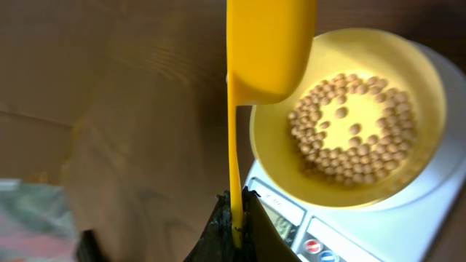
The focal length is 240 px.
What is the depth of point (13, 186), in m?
0.720
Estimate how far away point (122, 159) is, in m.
0.516
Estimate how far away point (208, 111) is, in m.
0.363
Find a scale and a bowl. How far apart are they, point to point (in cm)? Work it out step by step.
Scale: at (384, 231), depth ≈ 16.9 cm
Bowl: at (366, 52), depth ≈ 16.0 cm
Difference across the image ≈ 12.8 cm
Depth difference = 16.9 - 16.0 = 0.9 cm
Distance = sqrt(difference across the image^2 + depth difference^2) = sqrt(12.8^2 + 0.9^2) = 12.8 cm
